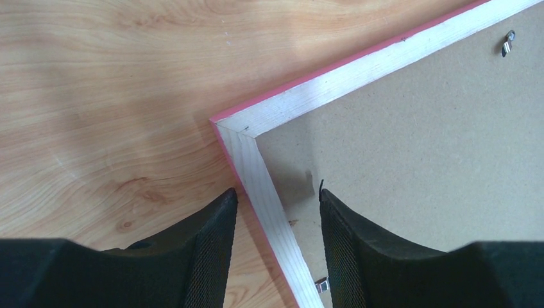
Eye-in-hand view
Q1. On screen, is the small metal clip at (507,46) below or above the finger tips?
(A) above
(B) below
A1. A

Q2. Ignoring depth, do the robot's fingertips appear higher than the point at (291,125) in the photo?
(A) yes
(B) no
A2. B

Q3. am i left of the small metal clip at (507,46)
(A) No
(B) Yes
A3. B

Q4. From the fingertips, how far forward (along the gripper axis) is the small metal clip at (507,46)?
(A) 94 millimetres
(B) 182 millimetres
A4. A

